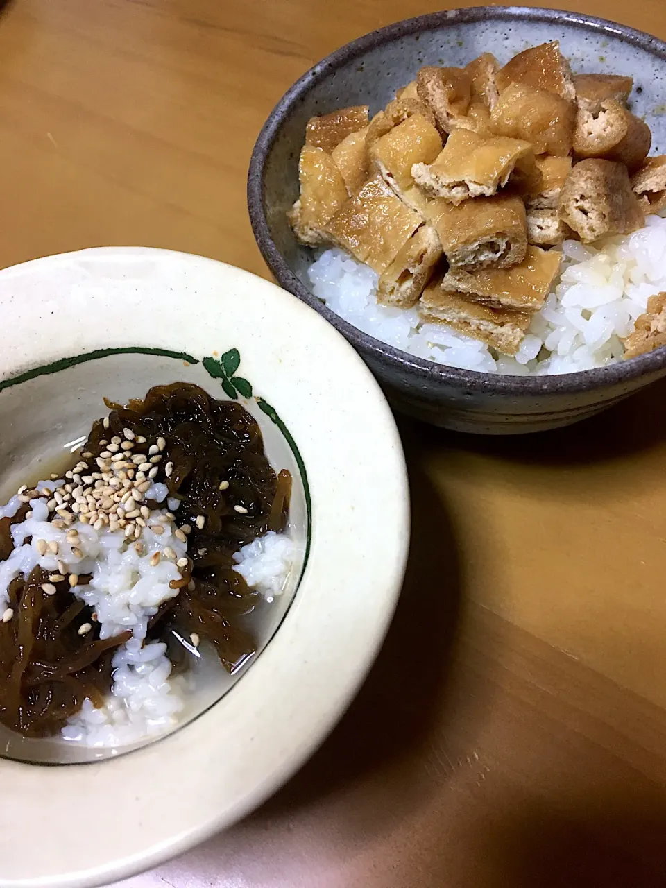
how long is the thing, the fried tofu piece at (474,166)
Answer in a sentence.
It comes to about 3.2 cm.
